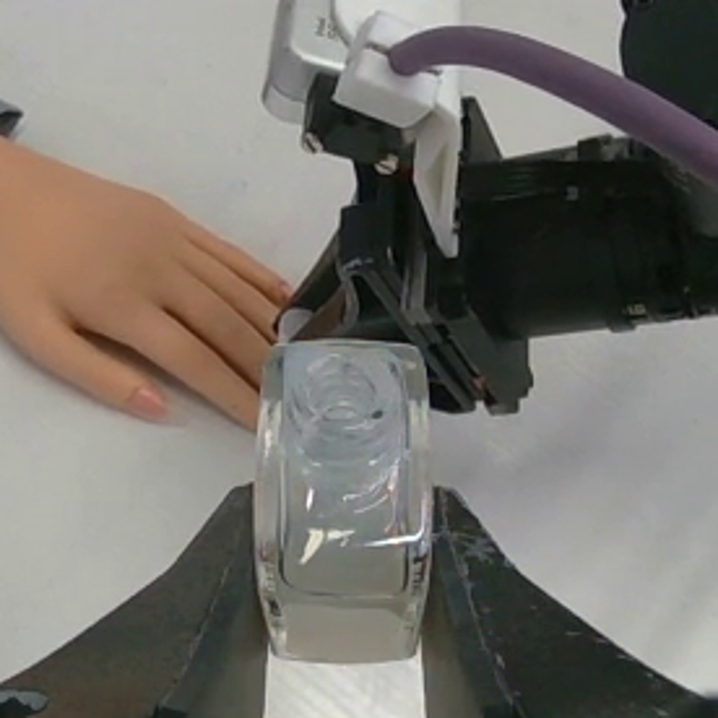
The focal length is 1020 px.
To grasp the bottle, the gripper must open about 2 cm.
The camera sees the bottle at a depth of 12 cm.
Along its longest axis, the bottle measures 4 cm.
